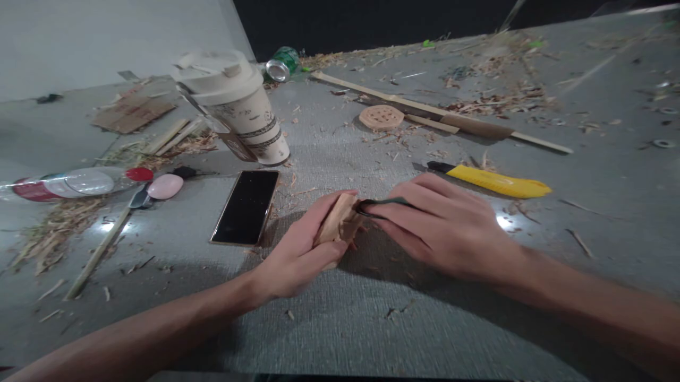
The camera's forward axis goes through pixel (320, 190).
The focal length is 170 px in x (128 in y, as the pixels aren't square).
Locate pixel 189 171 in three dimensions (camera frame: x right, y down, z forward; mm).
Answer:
(-258, -50, 329)

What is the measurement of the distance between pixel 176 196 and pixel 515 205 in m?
0.545

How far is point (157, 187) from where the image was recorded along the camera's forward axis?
296 mm

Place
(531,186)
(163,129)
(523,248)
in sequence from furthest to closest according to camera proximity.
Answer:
(163,129)
(531,186)
(523,248)

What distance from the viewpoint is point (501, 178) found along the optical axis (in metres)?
0.237

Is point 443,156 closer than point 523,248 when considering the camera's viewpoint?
No

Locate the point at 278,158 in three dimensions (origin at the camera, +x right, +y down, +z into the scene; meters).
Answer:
(-0.074, -0.075, 0.291)

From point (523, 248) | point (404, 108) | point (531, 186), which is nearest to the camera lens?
point (523, 248)

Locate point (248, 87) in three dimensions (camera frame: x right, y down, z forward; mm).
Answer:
(-73, -138, 168)

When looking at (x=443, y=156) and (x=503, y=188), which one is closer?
(x=503, y=188)

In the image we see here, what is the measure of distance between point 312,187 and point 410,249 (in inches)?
7.08

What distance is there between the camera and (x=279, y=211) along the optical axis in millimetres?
267

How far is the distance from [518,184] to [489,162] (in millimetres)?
60

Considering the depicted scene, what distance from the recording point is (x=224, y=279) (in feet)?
0.736

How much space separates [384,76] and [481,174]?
1.345 feet

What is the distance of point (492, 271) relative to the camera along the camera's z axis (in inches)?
4.96

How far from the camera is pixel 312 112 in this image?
390 millimetres

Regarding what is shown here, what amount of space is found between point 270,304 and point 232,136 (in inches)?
11.28

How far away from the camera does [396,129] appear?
332 mm

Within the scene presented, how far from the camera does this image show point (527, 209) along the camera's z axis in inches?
9.19

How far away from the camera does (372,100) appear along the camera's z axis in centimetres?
38.4

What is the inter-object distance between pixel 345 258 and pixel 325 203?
0.114 m

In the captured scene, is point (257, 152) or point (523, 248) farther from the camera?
point (257, 152)
